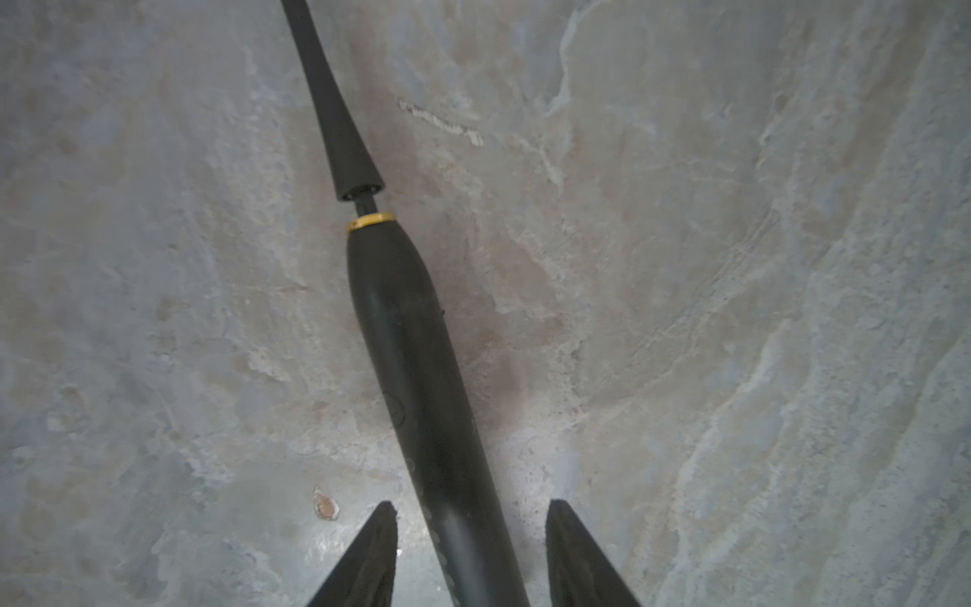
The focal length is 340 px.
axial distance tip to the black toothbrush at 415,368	1.6 cm
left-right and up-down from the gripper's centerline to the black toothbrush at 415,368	left by 1.6 cm, up by 3.5 cm
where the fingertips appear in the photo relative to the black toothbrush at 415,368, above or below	below
